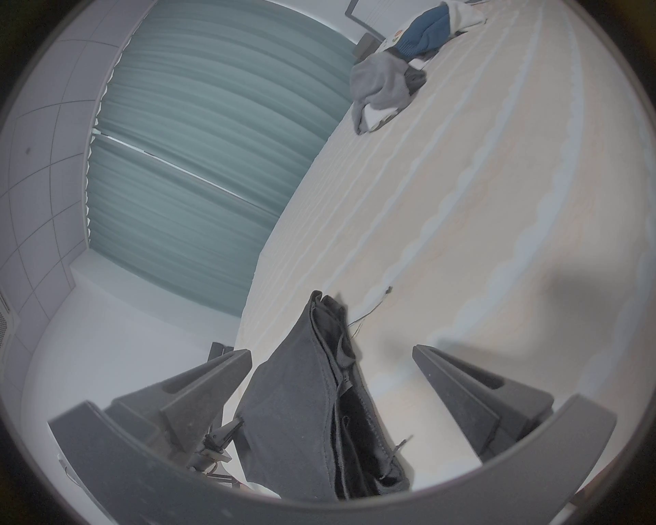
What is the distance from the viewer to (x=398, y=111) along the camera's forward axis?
280 mm

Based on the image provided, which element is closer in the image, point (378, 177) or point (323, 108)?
point (378, 177)

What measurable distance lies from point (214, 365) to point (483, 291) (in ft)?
0.496

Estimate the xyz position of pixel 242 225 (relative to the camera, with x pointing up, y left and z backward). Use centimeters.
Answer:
(36.5, 82.3, -159.0)

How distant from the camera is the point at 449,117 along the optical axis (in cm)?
15.7

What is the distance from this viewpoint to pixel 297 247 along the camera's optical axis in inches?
18.96

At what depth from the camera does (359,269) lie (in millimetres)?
206

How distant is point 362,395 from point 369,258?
13.7cm

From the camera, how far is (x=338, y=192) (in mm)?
386

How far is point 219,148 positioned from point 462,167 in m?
1.698

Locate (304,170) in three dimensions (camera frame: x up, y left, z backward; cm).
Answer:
(79.3, 19.8, -140.7)

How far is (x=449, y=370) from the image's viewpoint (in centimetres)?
5.8

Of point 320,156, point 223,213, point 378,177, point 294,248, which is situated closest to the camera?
point 378,177

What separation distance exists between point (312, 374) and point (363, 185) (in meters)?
0.293

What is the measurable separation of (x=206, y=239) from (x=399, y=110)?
6.304 feet

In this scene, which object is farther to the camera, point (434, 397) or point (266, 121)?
point (266, 121)

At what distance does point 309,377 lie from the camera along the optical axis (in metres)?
0.172

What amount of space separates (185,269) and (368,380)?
2.347m

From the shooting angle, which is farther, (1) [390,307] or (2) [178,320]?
(2) [178,320]

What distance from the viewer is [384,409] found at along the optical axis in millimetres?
105

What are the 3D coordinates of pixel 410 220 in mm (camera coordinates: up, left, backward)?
(43, -83, -165)

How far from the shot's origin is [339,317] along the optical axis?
188 mm

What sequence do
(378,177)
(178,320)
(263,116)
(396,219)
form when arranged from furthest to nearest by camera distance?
(178,320)
(263,116)
(378,177)
(396,219)
